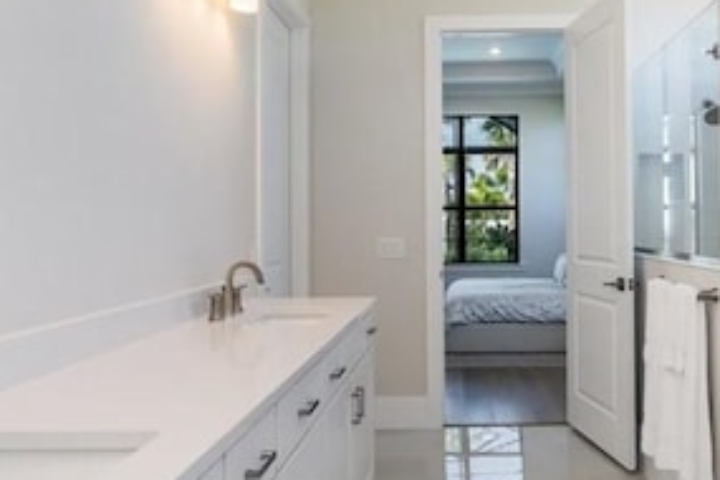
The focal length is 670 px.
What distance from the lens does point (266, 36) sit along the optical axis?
10.7ft

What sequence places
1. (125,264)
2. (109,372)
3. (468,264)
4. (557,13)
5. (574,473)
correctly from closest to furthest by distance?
(109,372)
(125,264)
(574,473)
(557,13)
(468,264)

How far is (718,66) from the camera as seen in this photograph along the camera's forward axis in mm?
2093

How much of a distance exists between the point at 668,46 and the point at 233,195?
198 centimetres

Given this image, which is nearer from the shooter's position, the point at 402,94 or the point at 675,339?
the point at 675,339

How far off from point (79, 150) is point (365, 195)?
2328 mm

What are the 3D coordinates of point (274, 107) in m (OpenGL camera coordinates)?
(-0.39, 0.66, -3.37)

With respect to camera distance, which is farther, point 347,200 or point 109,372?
point 347,200

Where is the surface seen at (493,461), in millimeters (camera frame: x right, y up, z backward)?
(678, -1081, -3245)

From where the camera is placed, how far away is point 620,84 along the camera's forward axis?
304 cm

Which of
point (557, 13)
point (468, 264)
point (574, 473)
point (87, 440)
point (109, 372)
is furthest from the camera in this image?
point (468, 264)

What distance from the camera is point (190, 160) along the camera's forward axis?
2262 millimetres

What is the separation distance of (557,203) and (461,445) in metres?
4.71

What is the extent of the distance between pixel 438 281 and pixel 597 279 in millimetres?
893

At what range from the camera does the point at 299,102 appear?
376 centimetres

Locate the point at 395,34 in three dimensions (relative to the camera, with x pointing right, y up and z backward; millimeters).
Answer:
(229, 1178, -3800)

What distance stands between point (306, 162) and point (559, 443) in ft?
6.73

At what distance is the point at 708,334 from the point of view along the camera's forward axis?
218 centimetres

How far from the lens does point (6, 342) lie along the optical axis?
1.36 m

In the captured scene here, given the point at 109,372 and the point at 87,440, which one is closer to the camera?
the point at 87,440

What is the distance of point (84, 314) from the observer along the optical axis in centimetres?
163

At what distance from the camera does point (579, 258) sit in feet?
11.5

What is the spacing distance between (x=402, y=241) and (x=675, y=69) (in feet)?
5.70
